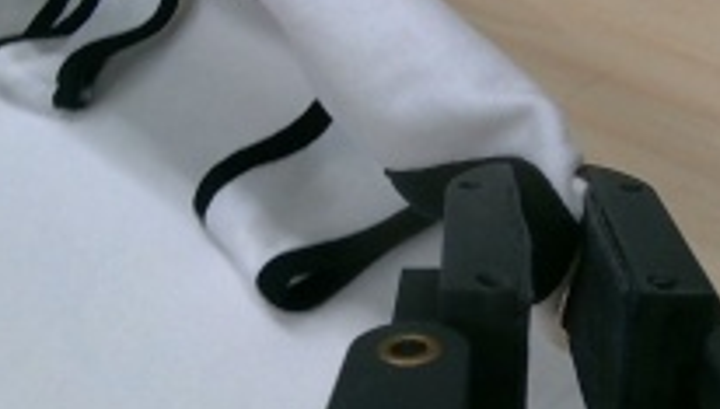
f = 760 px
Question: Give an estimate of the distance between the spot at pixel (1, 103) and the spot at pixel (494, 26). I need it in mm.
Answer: 191 millimetres

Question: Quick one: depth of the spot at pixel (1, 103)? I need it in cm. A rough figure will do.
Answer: 31 centimetres

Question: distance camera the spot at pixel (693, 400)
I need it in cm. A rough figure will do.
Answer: 7 centimetres

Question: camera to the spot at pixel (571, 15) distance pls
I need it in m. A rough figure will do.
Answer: 0.24 metres

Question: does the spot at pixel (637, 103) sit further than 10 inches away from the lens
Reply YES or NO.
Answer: NO

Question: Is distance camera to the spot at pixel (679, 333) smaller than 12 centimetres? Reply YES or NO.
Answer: YES

